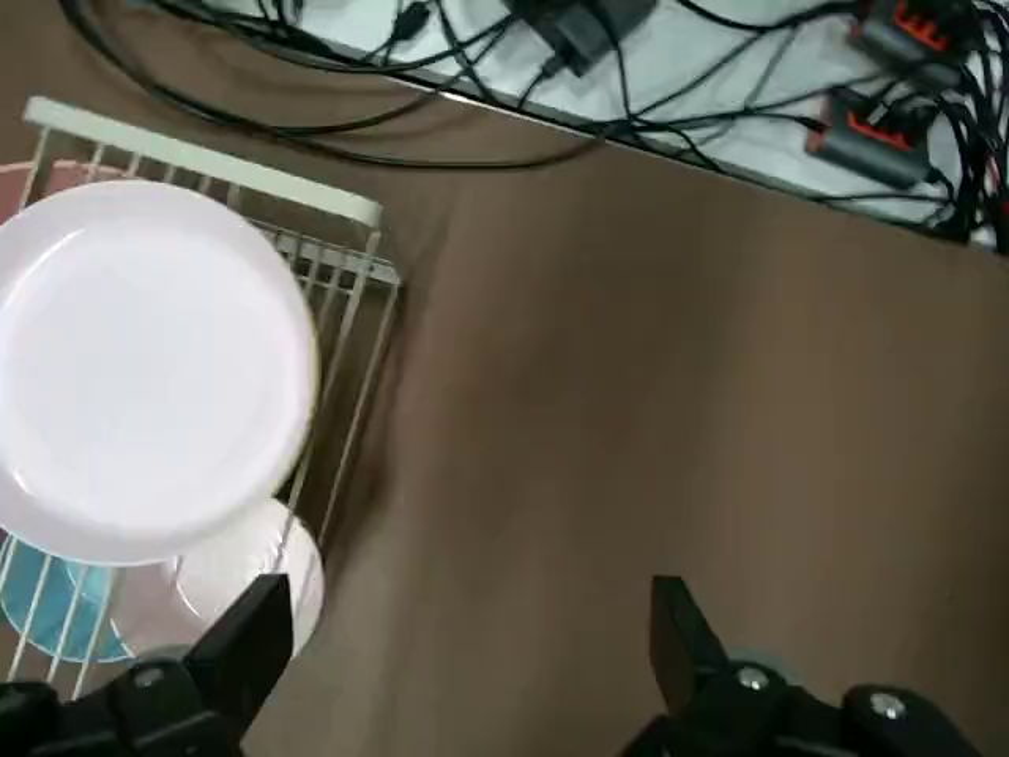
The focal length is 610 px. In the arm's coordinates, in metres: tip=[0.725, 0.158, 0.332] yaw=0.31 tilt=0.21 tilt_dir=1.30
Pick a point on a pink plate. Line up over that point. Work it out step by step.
Pink plate: pixel (229, 581)
Where the gripper would land: (454, 472)
Error right in the image: about -0.145 m
Error up in the image: about -0.061 m
Image right, in the arm's axes = (cos(yaw), sin(yaw)) = (cos(0.31), sin(0.31)) = (0.952, 0.305)
Image up, in the arm's axes = (-sin(yaw), cos(yaw)) = (-0.305, 0.952)
Move = error right * image right + error up * image up = -0.145 * (0.952, 0.305) + (-0.061) * (-0.305, 0.952) = (-0.119, -0.102) m
Target = tip + move = (0.725, 0.158) + (-0.119, -0.102) = (0.606, 0.056) m
Length of the move = sqrt((-0.119)^2 + (-0.102)^2) = 0.157 m
Lined up before the move (within 0.02 m)? 0.157 >= 0.02, so no
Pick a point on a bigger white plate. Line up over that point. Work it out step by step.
Bigger white plate: pixel (152, 371)
Where the gripper would land: (454, 472)
Error right in the image: about -0.152 m
Error up in the image: about 0.067 m
Image right, in the arm's axes = (cos(yaw), sin(yaw)) = (cos(0.31), sin(0.31)) = (0.952, 0.305)
Image up, in the arm's axes = (-sin(yaw), cos(yaw)) = (-0.305, 0.952)
Move = error right * image right + error up * image up = -0.152 * (0.952, 0.305) + 0.067 * (-0.305, 0.952) = (-0.165, 0.017) m
Target = tip + move = (0.725, 0.158) + (-0.165, 0.017) = (0.560, 0.175) m
Length of the move = sqrt((-0.165)^2 + 0.017^2) = 0.166 m
Lined up before the move (within 0.02 m)? 0.166 >= 0.02, so no
